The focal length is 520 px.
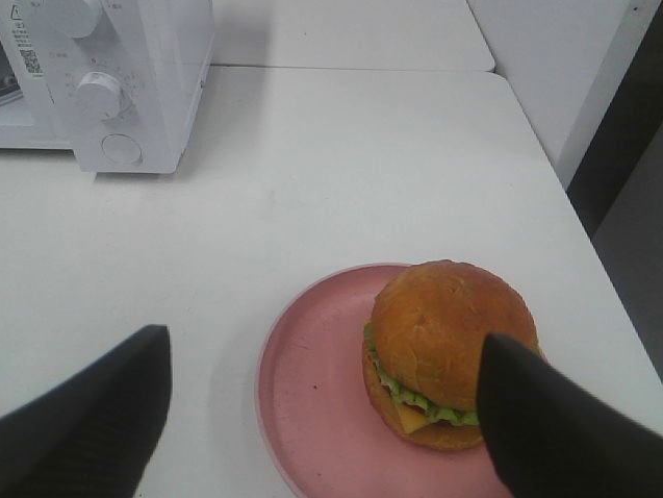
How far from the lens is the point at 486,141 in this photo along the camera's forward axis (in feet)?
1.92

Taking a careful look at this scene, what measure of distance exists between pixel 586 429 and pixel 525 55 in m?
0.63

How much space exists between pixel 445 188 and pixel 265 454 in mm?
312

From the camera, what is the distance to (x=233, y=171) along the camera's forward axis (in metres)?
0.54

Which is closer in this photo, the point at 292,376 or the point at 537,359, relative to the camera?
the point at 537,359

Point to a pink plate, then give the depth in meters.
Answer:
[311,406], 0.369 meters

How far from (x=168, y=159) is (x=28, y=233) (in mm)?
139

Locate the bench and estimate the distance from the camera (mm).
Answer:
[341,167], 547 mm

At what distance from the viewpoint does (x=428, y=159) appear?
560 millimetres

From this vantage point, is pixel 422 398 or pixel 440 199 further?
pixel 440 199

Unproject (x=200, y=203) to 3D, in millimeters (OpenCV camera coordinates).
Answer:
(-127, -44, 505)

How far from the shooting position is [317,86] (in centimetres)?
64.6

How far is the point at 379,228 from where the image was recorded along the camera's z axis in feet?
1.61

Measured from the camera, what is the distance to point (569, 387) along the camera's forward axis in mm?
98

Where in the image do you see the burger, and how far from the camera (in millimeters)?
(448, 352), 301 millimeters

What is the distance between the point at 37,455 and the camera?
0.07 m

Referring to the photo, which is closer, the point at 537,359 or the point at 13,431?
the point at 13,431

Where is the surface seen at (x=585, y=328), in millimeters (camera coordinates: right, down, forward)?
(204, 64, 425)

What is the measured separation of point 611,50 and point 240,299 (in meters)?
0.39

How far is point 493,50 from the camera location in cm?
71.5
